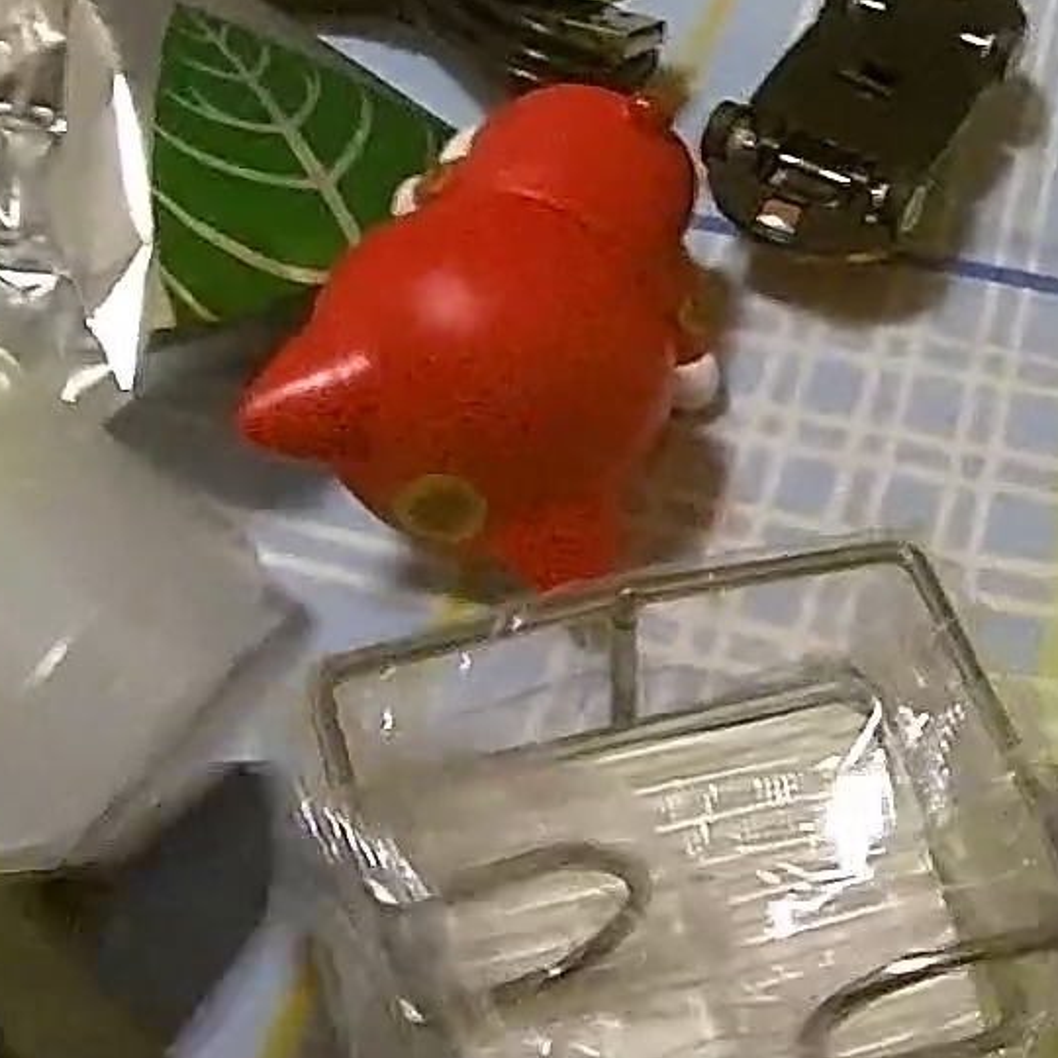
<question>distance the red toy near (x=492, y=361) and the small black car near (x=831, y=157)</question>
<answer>68 mm</answer>
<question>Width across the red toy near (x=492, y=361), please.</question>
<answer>44 mm</answer>
